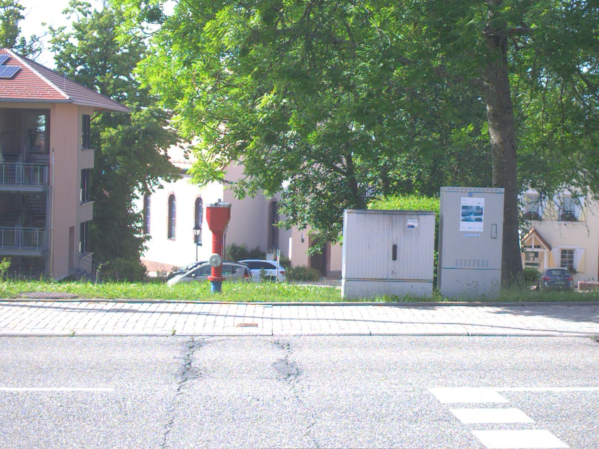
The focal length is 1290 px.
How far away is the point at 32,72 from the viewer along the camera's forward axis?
66.2 m

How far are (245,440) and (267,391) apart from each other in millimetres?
1817

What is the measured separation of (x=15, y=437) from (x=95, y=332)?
5.21 metres

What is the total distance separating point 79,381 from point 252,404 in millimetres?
1753

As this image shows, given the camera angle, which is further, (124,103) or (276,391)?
(124,103)

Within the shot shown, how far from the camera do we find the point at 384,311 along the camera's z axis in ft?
49.7

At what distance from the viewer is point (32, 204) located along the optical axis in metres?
69.0

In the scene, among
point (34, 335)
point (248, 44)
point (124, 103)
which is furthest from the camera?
point (124, 103)

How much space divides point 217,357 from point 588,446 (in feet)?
14.8

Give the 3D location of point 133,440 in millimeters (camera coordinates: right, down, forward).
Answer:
(-1029, 1327, 7975)

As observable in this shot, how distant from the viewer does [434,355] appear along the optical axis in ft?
38.8

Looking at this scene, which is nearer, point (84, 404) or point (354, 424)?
point (354, 424)

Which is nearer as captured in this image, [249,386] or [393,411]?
[393,411]

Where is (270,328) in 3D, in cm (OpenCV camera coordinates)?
(-31, 109, 1357)

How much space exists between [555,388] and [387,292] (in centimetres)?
586

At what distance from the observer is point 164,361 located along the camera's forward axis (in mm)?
11314

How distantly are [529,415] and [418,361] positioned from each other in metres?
2.59

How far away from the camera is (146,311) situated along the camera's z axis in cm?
1472

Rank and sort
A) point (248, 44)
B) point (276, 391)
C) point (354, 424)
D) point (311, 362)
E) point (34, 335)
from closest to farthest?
point (354, 424)
point (276, 391)
point (311, 362)
point (34, 335)
point (248, 44)

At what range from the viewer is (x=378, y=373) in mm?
10760

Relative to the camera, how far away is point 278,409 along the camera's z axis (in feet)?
29.6

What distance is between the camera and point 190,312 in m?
14.8

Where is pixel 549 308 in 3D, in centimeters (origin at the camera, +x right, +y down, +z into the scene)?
(301, 100, 1545)
